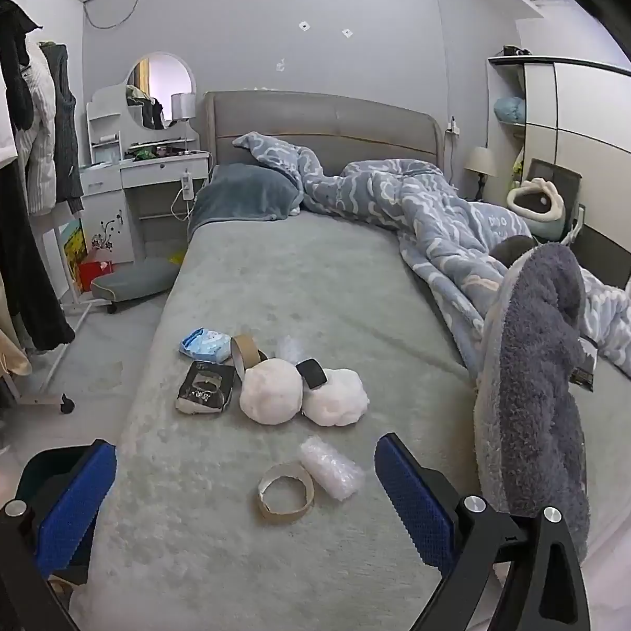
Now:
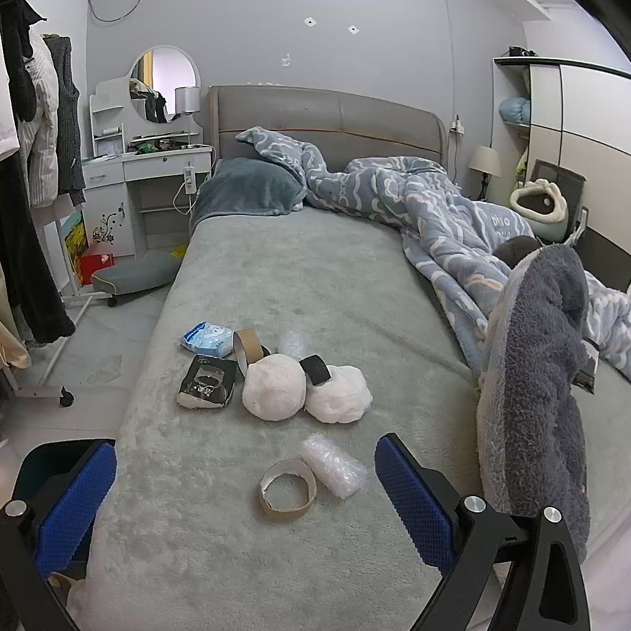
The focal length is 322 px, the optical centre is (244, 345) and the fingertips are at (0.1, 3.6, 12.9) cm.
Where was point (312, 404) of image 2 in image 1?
[309, 407]
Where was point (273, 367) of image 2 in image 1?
[270, 372]
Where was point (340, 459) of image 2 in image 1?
[337, 461]
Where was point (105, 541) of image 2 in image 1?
[106, 545]
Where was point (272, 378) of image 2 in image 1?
[269, 383]
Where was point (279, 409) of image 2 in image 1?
[276, 413]
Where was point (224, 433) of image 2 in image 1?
[222, 437]
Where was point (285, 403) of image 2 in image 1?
[282, 407]
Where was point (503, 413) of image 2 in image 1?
[498, 413]
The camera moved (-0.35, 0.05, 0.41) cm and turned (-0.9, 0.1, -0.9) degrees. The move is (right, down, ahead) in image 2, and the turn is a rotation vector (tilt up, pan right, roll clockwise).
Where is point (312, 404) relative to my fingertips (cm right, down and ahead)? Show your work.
Same point in image 1: (309, 407)
Lens distortion: small
With the camera's turn undone = (309, 407) rotated by (0.9, -0.1, 0.9) degrees = (307, 403)
Parallax in x = 307 - 312 = -5 px, too small to triangulate
Depth ≈ 31.3 cm
Right of the camera ≈ 6.8 cm
Down from the camera ≈ 5.9 cm
Offset = (right, down, depth) - fingertips = (6.8, 5.9, 31.3) - (0.1, 3.6, 12.9) = (6.7, 2.3, 18.4) cm
Is that point where the fingertips would close? no
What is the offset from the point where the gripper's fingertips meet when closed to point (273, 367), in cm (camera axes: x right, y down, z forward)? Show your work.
Same point in image 1: (270, 372)
Lens distortion: small
With the camera's turn undone = (270, 372) rotated by (0.9, -0.1, 0.9) degrees = (269, 367)
Parallax in x = 269 - 273 = -4 px, too small to triangulate
Depth ≈ 31.8 cm
Right of the camera = (x - centre x) * depth / focal length = (273 - 244) * 31.8 / 322 = 2.9 cm
Down from the camera = (y - centre y) * depth / focal length = (367 - 345) * 31.8 / 322 = 2.2 cm
Offset = (right, down, depth) - fingertips = (2.9, 2.2, 31.8) - (0.1, 3.6, 12.9) = (2.8, -1.4, 18.9) cm
Is that point where the fingertips would close? no
